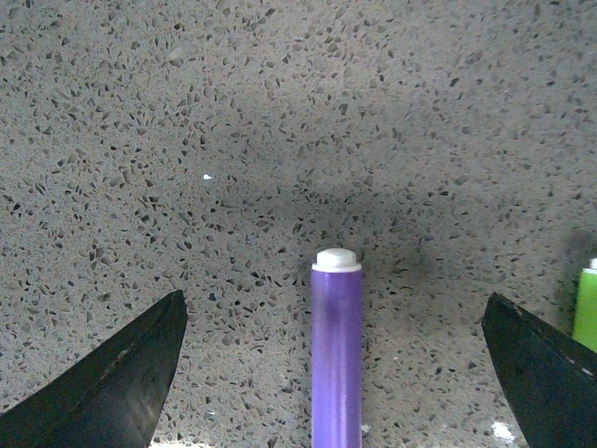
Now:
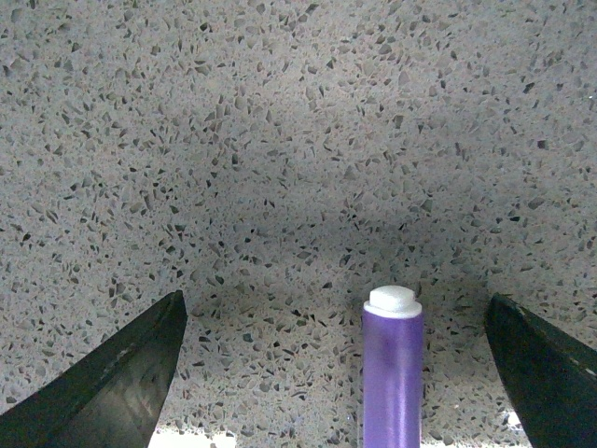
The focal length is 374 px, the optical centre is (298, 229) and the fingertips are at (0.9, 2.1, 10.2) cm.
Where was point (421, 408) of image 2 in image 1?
[363, 358]
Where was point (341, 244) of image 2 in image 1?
[294, 214]
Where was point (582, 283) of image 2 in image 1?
[502, 249]
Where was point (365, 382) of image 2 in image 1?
[313, 333]
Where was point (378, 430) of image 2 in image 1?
[324, 378]
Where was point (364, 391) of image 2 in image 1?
[313, 343]
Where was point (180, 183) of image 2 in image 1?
[154, 160]
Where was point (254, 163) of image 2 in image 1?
[219, 143]
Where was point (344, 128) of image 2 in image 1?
[297, 114]
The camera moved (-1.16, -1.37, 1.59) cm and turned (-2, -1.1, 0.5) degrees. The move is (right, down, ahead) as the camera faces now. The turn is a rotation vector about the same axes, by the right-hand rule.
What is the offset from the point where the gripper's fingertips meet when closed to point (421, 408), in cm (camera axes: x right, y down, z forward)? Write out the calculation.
Same point in image 1: (363, 358)
Lens distortion: small
Without the rotation = (363, 358) rotated by (2, 1.1, -0.5) degrees = (371, 343)
Shift in y = 343 - 408 = -65 px
Pixels from centre = 343 - 229 = 114 px
Depth = (focal length · move down - pixels from centre · move ahead) / shift = (374 · (-1.37) - 114 · 1.59) / (-65) = (-512.38 - 181.26) / (-65) = -693.64 / (-65) = 10.7 cm
Right of the camera = (x - centre x) · depth / focal length = (421 - 298) · 10.7 / 374 = 3.5 cm
Down from the camera = (y - centre y) · depth / focal length = (408 - 229) · 10.7 / 374 = 5.1 cm
From the fingertips = (right, down, depth) - fingertips = (3.5, 5.1, 10.7) - (0.9, 2.1, 10.2) = (2.6, 3.0, 0.5) cm
Between the fingers? no
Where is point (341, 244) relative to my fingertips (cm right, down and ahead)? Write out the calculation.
Same point in image 1: (294, 214)
Lens distortion: small
Without the rotation = (294, 214) rotated by (2, 1.1, -0.5) degrees = (301, 201)
Shift in y = 201 - 244 = -43 px
Pixels from centre = 201 - 229 = -28 px
Depth = (focal length · move down - pixels from centre · move ahead) / shift = (374 · (-1.37) - (-28) · 1.59) / (-43) = (-512.38 - (-44.52)) / (-43) = -467.86 / (-43) = 10.9 cm
Right of the camera = (x - centre x) · depth / focal length = (341 - 298) · 10.9 / 374 = 1.3 cm
Down from the camera = (y - centre y) · depth / focal length = (244 - 229) · 10.9 / 374 = 0.4 cm
From the fingertips = (right, down, depth) - fingertips = (1.3, 0.4, 10.9) - (0.9, 2.1, 10.2) = (0.4, -1.7, 0.7) cm
Between the fingers? maybe
